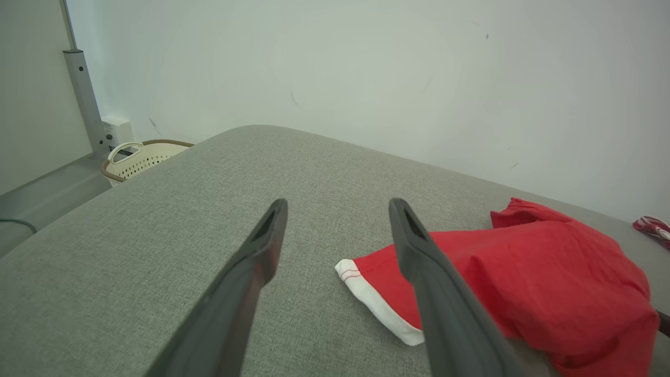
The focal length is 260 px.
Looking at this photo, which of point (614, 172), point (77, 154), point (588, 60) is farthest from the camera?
point (77, 154)

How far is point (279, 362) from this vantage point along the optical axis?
162 millimetres

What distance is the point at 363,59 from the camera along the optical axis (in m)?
0.553

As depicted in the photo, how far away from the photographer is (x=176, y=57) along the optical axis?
64.8 centimetres

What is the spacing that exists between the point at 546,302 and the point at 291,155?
31.8cm

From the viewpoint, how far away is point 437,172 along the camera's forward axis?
420 mm

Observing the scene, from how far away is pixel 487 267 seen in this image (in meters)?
0.167

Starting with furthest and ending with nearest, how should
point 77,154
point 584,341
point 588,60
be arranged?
point 77,154 → point 588,60 → point 584,341

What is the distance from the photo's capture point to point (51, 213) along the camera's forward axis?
686mm

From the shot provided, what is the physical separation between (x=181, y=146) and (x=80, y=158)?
0.986 feet

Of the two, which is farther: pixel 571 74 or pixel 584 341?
pixel 571 74

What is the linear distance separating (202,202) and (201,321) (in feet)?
0.771

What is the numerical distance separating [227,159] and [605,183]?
783mm

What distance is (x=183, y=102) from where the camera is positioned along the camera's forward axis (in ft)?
2.293

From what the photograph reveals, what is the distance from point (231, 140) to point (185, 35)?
41.0cm

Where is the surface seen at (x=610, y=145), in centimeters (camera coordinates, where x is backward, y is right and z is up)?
(-51.2, 58.7, 7.3)

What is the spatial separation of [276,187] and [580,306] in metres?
0.276

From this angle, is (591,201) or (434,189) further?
(591,201)

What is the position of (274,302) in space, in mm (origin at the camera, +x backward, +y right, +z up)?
(-190, -45, -92)

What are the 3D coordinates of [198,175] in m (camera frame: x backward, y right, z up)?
(-0.310, -0.166, 0.006)

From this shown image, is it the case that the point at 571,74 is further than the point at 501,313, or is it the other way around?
the point at 571,74

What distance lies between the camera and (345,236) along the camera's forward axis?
9.72 inches

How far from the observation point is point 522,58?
1.597ft
